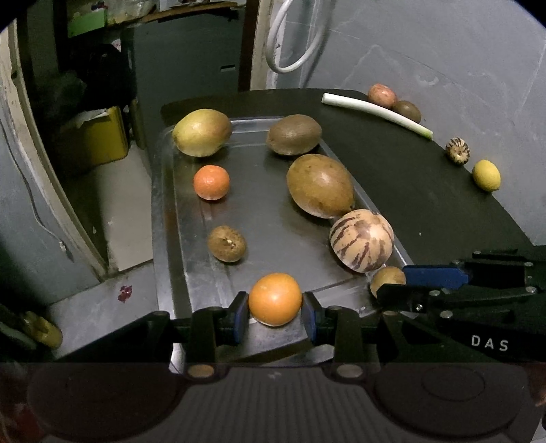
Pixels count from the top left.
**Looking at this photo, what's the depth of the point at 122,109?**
1.206 m

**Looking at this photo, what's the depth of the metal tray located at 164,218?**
0.198 m

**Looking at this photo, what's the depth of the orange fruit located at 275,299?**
0.145 m

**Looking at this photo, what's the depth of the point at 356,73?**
0.544 m

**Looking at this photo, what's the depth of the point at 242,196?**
0.249 m

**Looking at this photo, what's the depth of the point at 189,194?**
0.239 m

